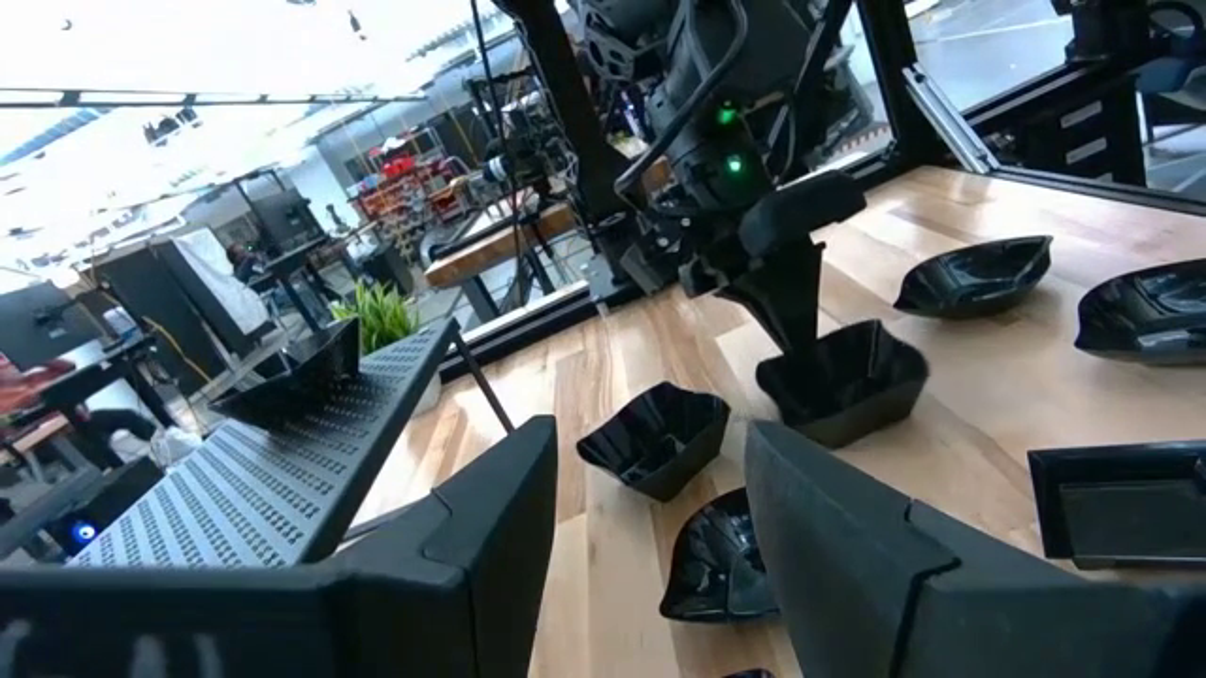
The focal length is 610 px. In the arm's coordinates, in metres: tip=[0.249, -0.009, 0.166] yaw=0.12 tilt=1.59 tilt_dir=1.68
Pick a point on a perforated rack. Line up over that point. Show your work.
Perforated rack: pixel (253, 507)
Going straight down, the gripper lands: below the image
Gap right in the image ~ -0.238 m
Gap up in the image ~ 0.180 m
Image right, in the arm's axes = (cos(yaw), sin(yaw)) = (cos(0.12), sin(0.12)) = (0.993, 0.120)
Image up, in the arm's axes = (-sin(yaw), cos(yaw)) = (-0.120, 0.993)
Move = gap right * image right + gap up * image up = -0.238 * (0.993, 0.120) + 0.180 * (-0.120, 0.993) = (-0.258, 0.150) m
New position = tip + move = (0.249, -0.009) + (-0.258, 0.150) = (-0.009, 0.141) m
Distance to move = sqrt((-0.258)**2 + 0.150**2) = 0.298 m
Already lined up (within 0.02 m)? 0.298 >= 0.02, so no
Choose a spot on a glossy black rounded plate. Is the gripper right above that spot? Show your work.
Glossy black rounded plate: pixel (969, 283)
Going straight down, the gripper lands: below the image
Gap right in the image ~ 0.197 m
Gap up in the image ~ 0.313 m
Image right, in the arm's axes = (cos(yaw), sin(yaw)) = (cos(0.12), sin(0.12)) = (0.993, 0.120)
Image up, in the arm's axes = (-sin(yaw), cos(yaw)) = (-0.120, 0.993)
Move = gap right * image right + gap up * image up = 0.197 * (0.993, 0.120) + 0.313 * (-0.120, 0.993) = (0.158, 0.334) m
New position = tip + move = (0.249, -0.009) + (0.158, 0.334) = (0.407, 0.325) m
Distance to move = sqrt(0.158**2 + 0.334**2) = 0.369 m
Lined up (within 0.02 m)? 0.369 >= 0.02, so no
